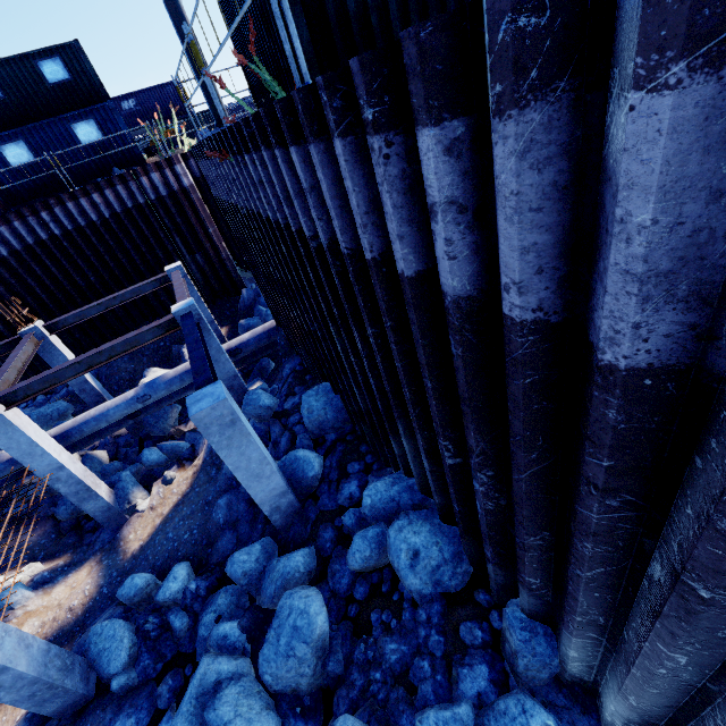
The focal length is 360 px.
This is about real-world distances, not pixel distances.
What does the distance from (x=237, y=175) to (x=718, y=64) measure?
257 inches

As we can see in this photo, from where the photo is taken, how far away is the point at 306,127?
2.78 meters

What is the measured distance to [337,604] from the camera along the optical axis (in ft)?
19.2

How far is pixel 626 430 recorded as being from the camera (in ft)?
5.17

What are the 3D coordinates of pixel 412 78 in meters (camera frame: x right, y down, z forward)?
(0.22, -1.26, 1.61)

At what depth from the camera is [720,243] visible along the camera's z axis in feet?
3.45

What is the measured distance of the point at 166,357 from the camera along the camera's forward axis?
1741 cm

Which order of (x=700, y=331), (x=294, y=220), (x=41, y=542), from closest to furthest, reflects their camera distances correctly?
(x=700, y=331) → (x=294, y=220) → (x=41, y=542)

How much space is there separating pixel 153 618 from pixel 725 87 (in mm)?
10049

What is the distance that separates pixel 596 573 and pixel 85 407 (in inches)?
760

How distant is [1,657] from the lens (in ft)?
18.9

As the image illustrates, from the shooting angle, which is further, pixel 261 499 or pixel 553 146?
pixel 261 499

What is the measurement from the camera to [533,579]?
11.1ft

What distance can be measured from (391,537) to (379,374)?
243 cm

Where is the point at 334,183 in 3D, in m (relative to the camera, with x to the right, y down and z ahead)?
(-0.24, -1.48, 2.98)

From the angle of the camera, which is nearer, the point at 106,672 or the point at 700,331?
the point at 700,331

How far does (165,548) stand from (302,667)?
5.56 meters

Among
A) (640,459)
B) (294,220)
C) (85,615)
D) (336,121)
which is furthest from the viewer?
(85,615)

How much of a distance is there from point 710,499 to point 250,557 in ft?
24.6

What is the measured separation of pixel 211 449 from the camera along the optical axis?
10.9 m

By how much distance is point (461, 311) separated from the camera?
7.29ft

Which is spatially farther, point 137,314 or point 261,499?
point 137,314

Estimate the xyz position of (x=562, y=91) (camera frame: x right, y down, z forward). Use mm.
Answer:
(659, -899, 1201)
